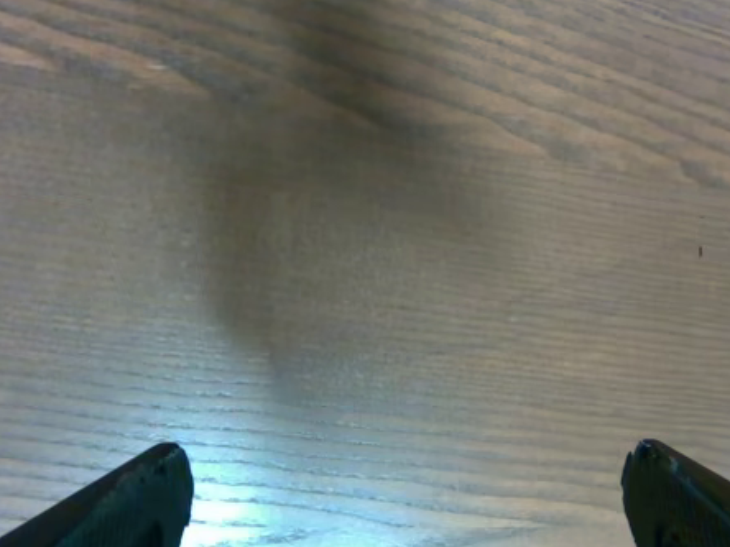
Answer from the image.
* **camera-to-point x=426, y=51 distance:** 25.7 centimetres
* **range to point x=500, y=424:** 24.9 centimetres
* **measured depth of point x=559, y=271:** 26.0 centimetres
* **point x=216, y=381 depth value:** 23.1 centimetres
